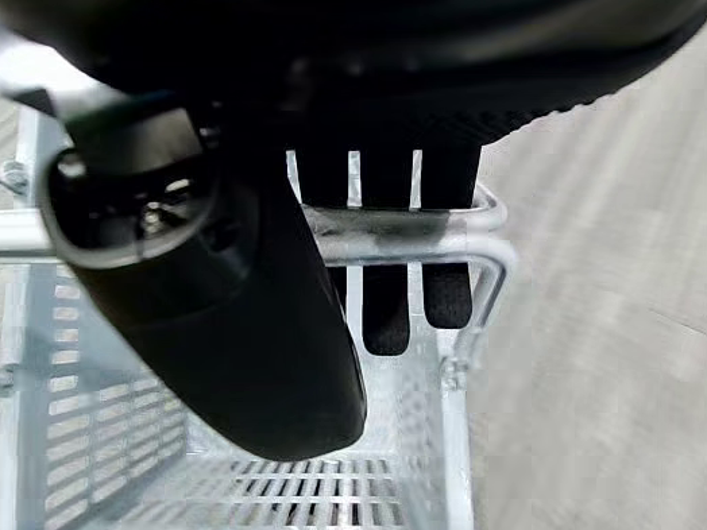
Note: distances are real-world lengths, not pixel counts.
Operator: Let me check the distance from the spot at (47, 506) to the spot at (591, 269).
Robot: 29.9 inches
Operator: Camera distance of the spot at (300, 387)?
Robot: Looks like 3.0 inches.
Operator: How far back from the lens is the spot at (47, 506)?
Robot: Looks like 9.8 inches.
Operator: How far back from the lens is the spot at (72, 471)?
Robot: The depth is 10.4 inches.
Operator: Please compute the straight-line distance between the spot at (532, 308) and the spot at (640, 305).
Robot: That's roughly 6.6 inches.
Operator: What distance is the spot at (532, 308) from the camera at?
Robot: About 26.3 inches.
Operator: what is distance between the spot at (646, 332) and the spot at (72, 471)
Robot: About 29.0 inches.
Operator: Could you estimate how far the spot at (640, 305) is from the camera?
Robot: It's 25.6 inches away.
